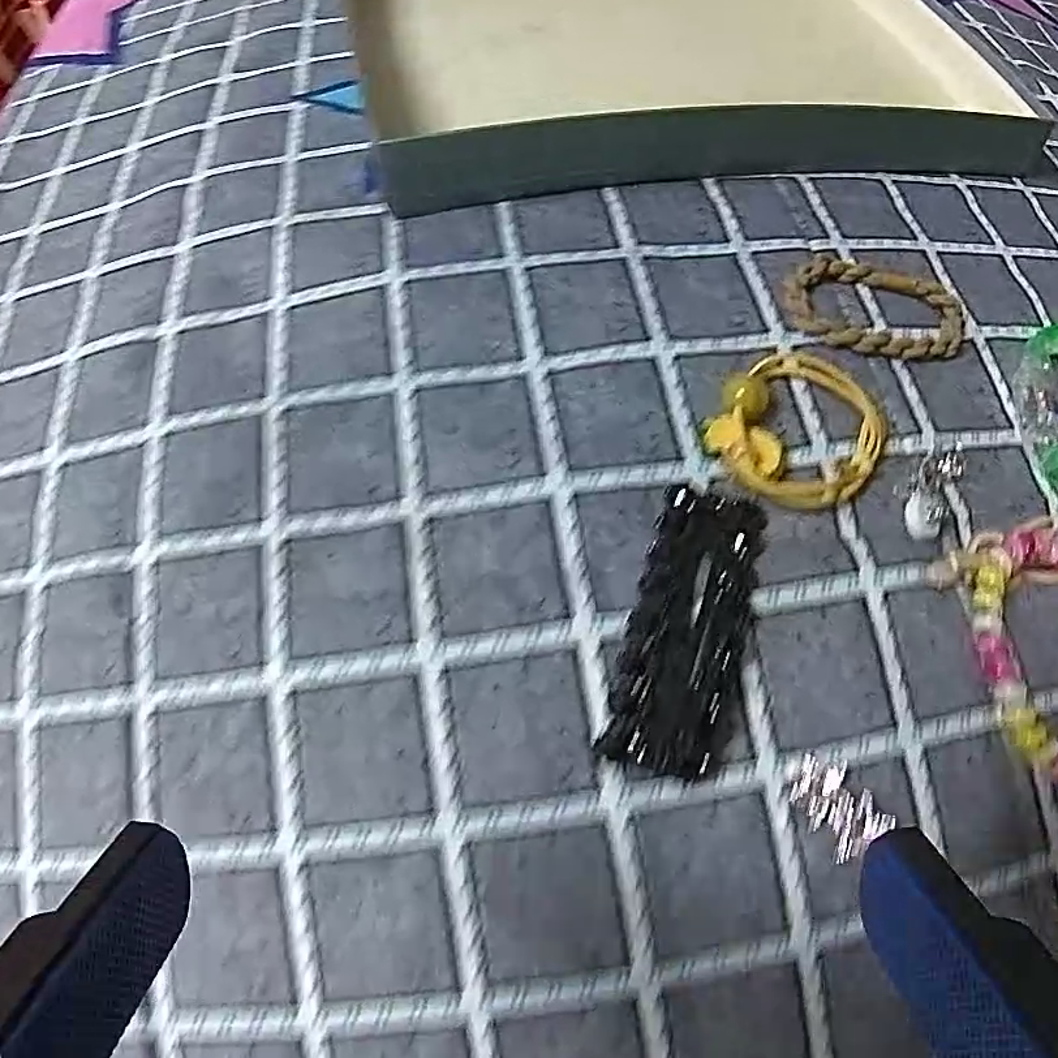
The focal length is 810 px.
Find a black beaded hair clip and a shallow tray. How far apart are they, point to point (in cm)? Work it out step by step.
Black beaded hair clip: at (674, 699), depth ~ 19.3 cm
Shallow tray: at (579, 52), depth ~ 30.3 cm
Difference across the image ~ 27.2 cm
Depth difference = 30.3 - 19.3 = 11.0 cm
Straight-line distance = sqrt(difference across the image**2 + depth difference**2) = sqrt(27.2**2 + 11.0**2) = 29.3 cm
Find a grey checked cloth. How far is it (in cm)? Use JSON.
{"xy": [261, 504], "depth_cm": 22.0}
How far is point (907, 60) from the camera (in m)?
0.316
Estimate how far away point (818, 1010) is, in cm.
16.6
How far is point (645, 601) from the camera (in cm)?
20.2
